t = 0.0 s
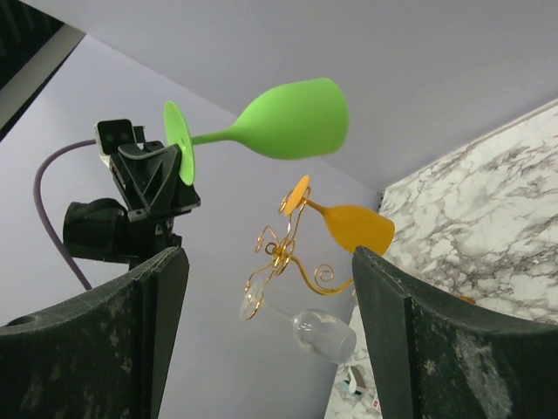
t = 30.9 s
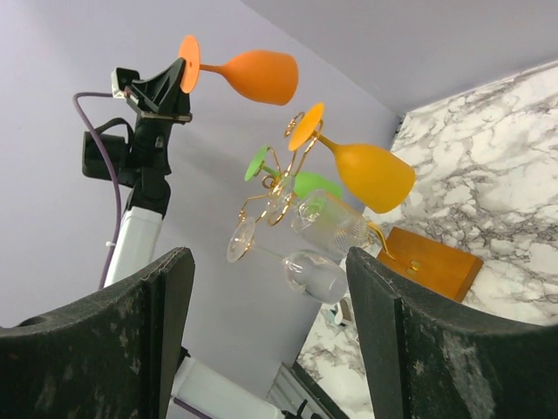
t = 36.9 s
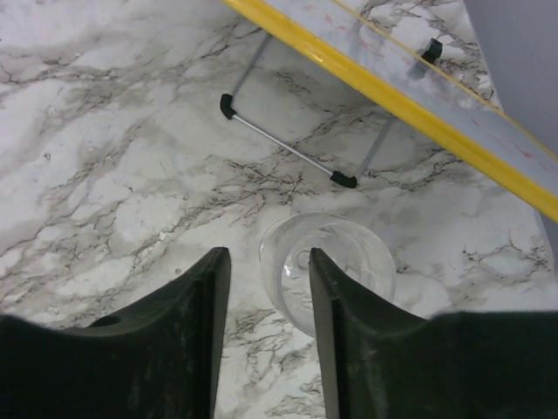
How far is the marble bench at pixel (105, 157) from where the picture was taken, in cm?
32.9 cm.
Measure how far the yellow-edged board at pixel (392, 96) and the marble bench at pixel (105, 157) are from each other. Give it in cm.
30.8 cm.
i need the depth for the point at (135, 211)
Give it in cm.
32.9 cm.
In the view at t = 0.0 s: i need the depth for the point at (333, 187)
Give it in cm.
103.8 cm.
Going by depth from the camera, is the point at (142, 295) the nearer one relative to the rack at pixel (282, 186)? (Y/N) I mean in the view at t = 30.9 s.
Y.
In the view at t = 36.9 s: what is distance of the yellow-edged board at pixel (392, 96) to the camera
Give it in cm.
10.0 cm.
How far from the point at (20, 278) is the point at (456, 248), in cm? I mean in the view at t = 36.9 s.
43.0 cm.
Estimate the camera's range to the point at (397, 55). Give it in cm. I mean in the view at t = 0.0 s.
64.8 cm.
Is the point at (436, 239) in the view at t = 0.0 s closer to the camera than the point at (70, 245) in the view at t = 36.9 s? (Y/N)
N.
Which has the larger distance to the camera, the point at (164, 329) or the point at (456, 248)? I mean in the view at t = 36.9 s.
The point at (456, 248).
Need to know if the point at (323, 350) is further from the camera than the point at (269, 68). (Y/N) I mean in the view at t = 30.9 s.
Y.
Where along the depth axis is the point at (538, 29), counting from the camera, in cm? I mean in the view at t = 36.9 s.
34.3 cm.
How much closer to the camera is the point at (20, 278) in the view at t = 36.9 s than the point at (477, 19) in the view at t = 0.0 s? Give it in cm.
22.6 cm.
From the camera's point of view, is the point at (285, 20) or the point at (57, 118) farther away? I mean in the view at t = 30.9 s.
The point at (285, 20).
